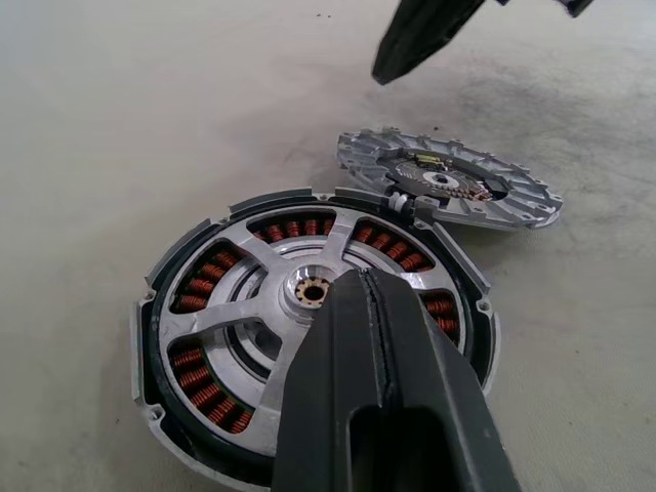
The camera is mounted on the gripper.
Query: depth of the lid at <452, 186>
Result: That's 0.17 meters.
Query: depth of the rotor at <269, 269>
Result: That's 0.12 meters.
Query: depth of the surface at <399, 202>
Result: That's 0.14 meters.
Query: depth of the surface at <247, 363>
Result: That's 0.11 meters.
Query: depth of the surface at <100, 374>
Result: That's 0.12 meters.
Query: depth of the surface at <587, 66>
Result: That's 0.30 meters.
